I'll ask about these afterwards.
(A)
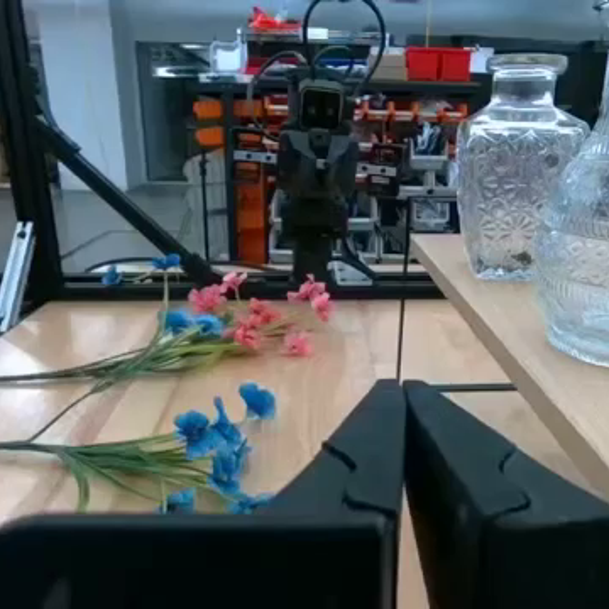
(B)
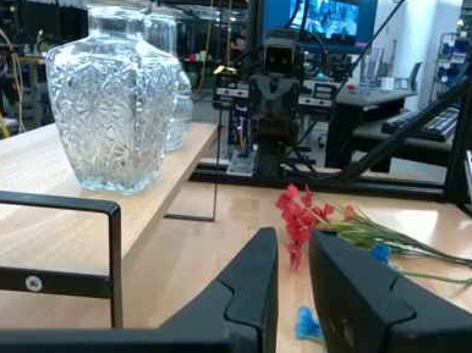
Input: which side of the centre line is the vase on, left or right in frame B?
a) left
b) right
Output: a)
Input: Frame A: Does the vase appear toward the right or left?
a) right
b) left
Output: a)
